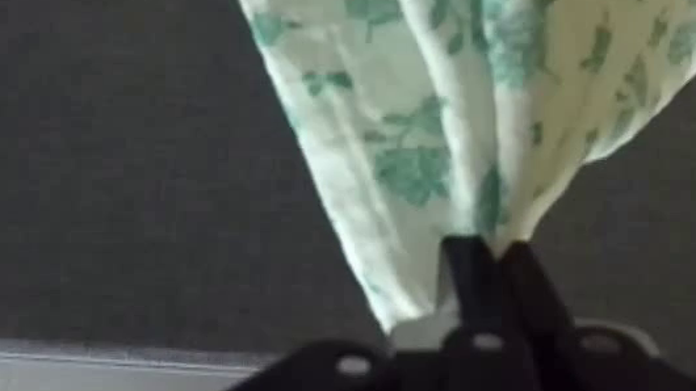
which of point (41,389) and point (5,105) does the camera see from farther away Answer: It's point (41,389).
Is point (529,339) further back in the scene than point (420,305)? Yes or no? Answer: No.
How far is point (420,305) to point (569,280)? Use inches. Answer: Around 19 inches.
Next: point (569,280) or point (393,368), which is closer to the camera? Answer: That would be point (393,368).
What's the distance between point (529,339) and point (22,336)? Use inches. Answer: approx 21 inches
Depth reading at point (22,336)? Use inches. Answer: I'd say 24 inches.
